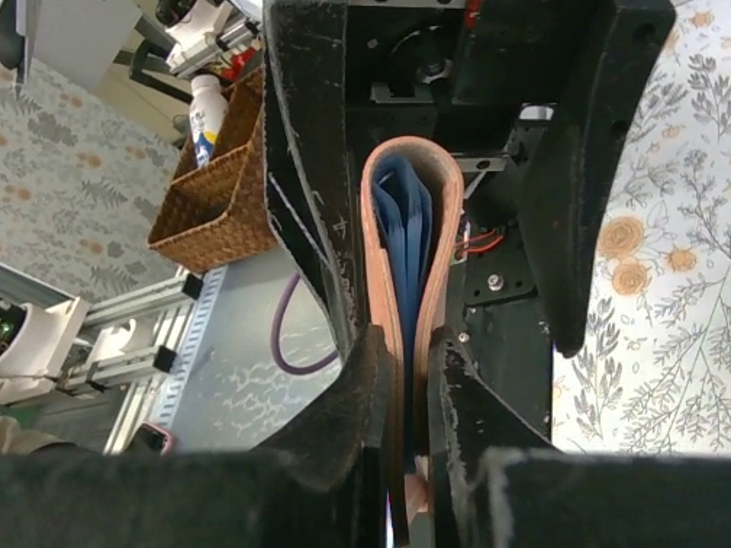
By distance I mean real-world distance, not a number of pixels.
| distance between the spot at pixel (131, 199) and the spot at pixel (705, 235) | 212 cm |
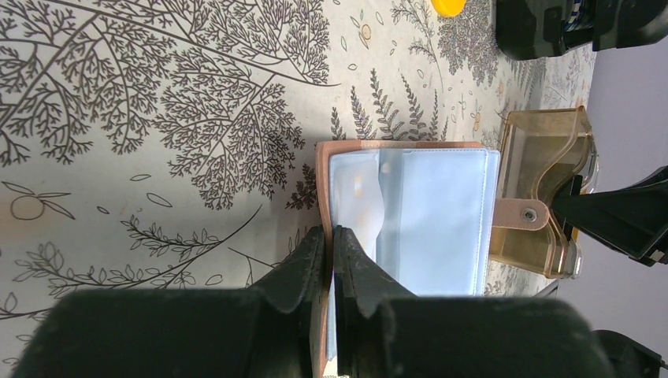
| distance between the spot at pixel (22, 99) and the spot at pixel (478, 42) | 29 cm |
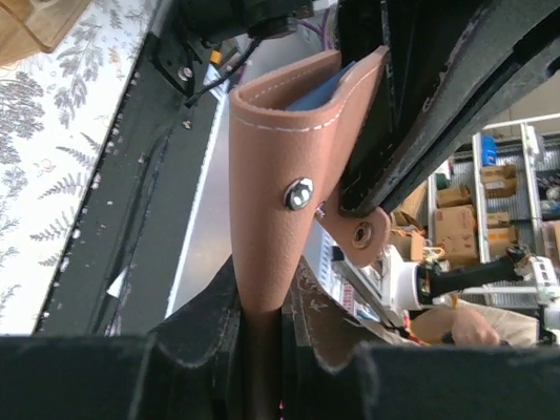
| distance between the spot at pixel (392, 197) and the spot at pixel (2, 259) | 27 cm |
